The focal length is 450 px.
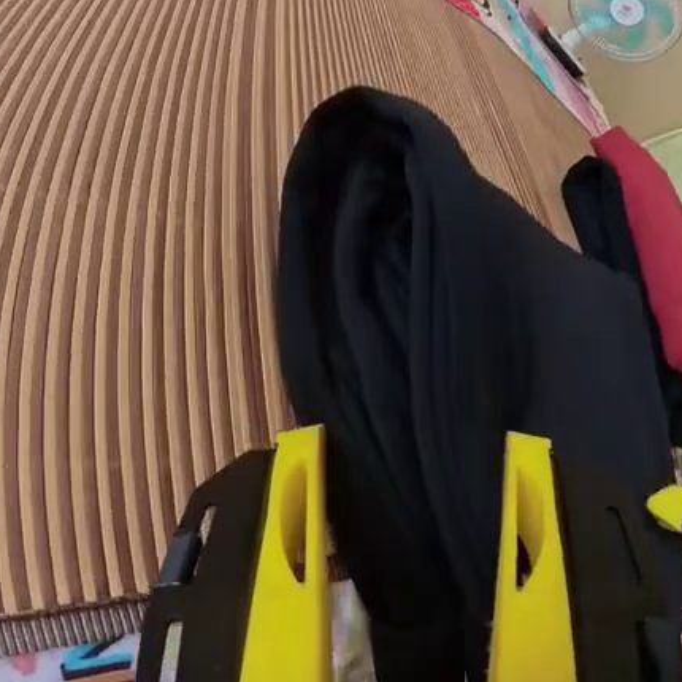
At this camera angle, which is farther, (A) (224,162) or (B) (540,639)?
(A) (224,162)

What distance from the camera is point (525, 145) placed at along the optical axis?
0.534 metres

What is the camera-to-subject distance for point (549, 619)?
60 mm

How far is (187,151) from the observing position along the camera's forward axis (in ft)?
0.624

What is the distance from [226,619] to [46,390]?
93 mm

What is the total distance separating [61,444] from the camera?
117 mm

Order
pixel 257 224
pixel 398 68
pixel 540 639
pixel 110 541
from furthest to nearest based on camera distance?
pixel 398 68, pixel 257 224, pixel 110 541, pixel 540 639

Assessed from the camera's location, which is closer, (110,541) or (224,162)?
(110,541)

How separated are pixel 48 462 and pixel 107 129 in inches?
5.27

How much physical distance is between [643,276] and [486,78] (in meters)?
0.335

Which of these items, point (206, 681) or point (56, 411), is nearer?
point (206, 681)

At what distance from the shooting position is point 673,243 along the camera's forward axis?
1.533ft

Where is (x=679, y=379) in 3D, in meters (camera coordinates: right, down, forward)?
(0.433, 0.030, 0.471)

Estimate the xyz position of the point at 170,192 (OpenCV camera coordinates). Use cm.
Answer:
(-7.0, -6.2, 17.7)

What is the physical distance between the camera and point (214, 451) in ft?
0.478

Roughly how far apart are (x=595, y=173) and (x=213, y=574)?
0.632m

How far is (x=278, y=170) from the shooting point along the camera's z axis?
22.1 cm

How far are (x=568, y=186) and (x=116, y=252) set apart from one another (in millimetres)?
575

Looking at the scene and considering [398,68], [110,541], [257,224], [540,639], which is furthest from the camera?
[398,68]

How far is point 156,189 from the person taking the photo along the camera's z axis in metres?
0.173

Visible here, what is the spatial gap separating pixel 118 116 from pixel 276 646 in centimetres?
20.4

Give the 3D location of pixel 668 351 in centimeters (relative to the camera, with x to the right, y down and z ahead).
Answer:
(38.3, -0.5, 44.1)

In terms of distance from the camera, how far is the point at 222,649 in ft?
0.206
